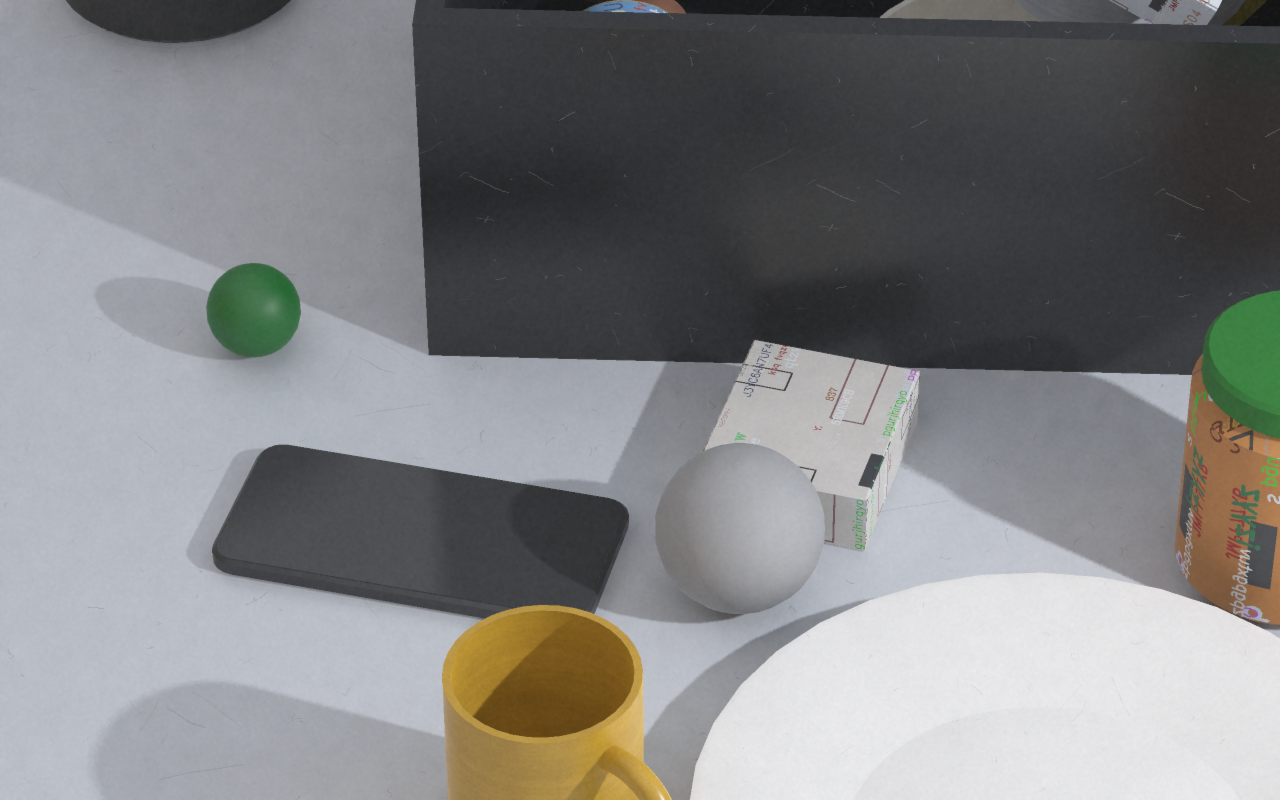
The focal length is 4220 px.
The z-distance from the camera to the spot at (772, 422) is 1.7 m.
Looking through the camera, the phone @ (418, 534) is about 1.7 m away.
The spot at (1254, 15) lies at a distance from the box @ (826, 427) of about 0.4 m.
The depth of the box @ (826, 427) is 1.7 m.
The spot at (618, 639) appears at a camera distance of 1.5 m.
